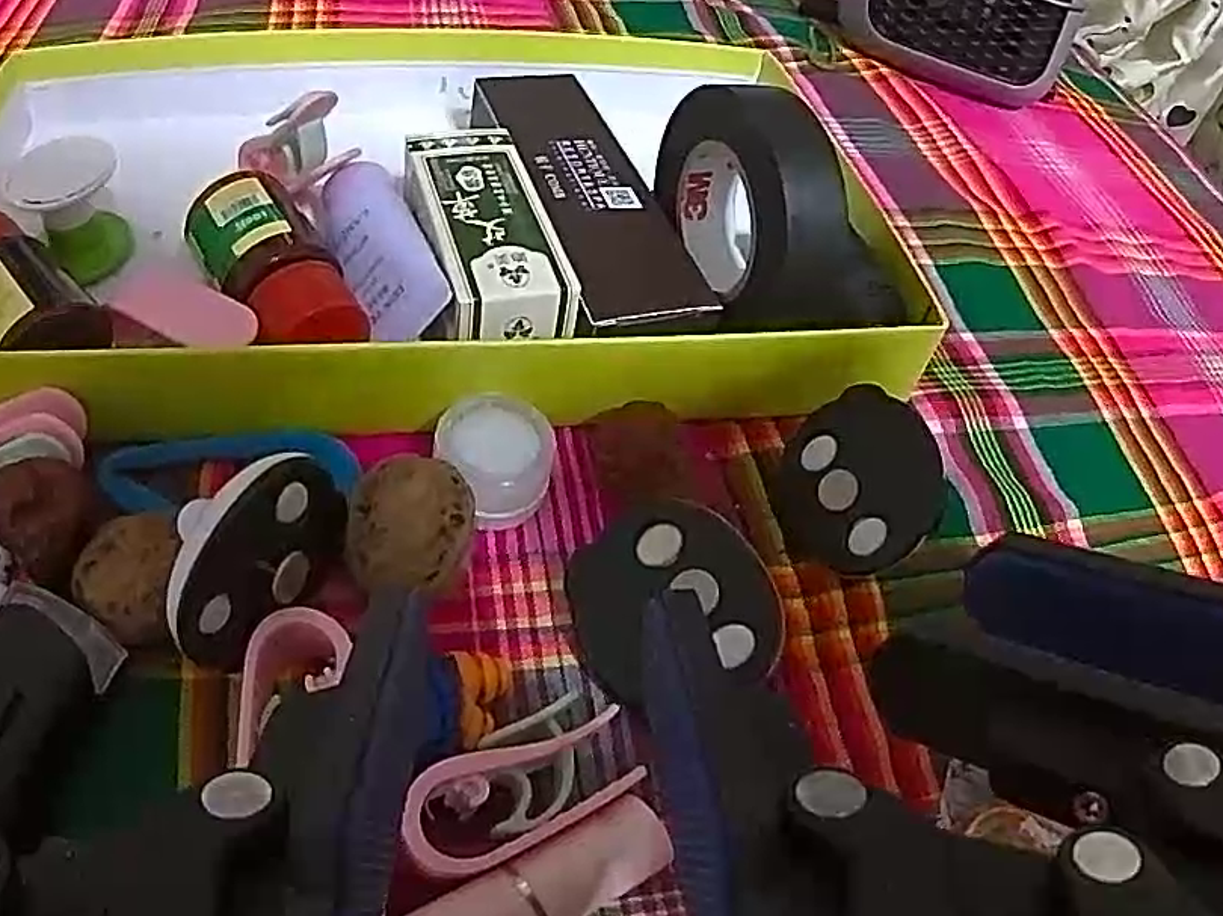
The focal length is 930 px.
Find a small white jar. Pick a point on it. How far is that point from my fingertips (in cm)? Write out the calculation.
Where the fingertips would meet: at (536, 614), depth ~ 13.1 cm
Small white jar: at (494, 453), depth ~ 20.4 cm
Ahead = object depth - fingertip depth = 20.4 - 13.1 = 7.3 cm
Right of the fingertips ~ -0.9 cm
Down from the fingertips ~ -1.7 cm
Distance = sqrt(ahead**2 + right**2 + down**2) = sqrt(7.3**2 + (-0.9)**2 + (-1.7)**2) = 7.5 cm
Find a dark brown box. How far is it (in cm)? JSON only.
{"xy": [585, 207], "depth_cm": 25.0}
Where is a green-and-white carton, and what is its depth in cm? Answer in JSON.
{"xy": [494, 236], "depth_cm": 22.8}
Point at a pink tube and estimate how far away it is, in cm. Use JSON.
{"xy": [532, 894], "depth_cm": 14.2}
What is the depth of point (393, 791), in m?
0.09
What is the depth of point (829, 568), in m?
0.21
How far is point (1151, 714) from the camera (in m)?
0.08
